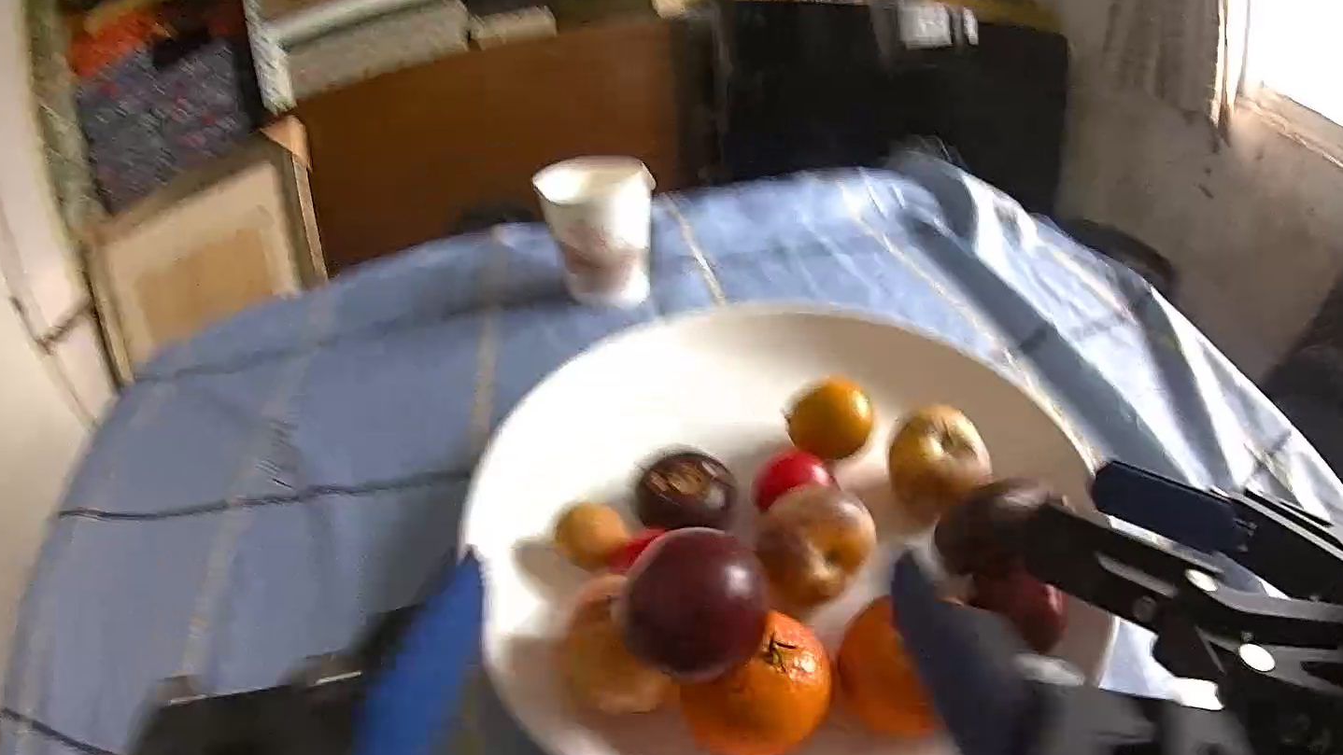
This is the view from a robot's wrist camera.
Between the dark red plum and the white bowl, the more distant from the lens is the white bowl.
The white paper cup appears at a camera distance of 343 mm.
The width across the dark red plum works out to 39 mm.
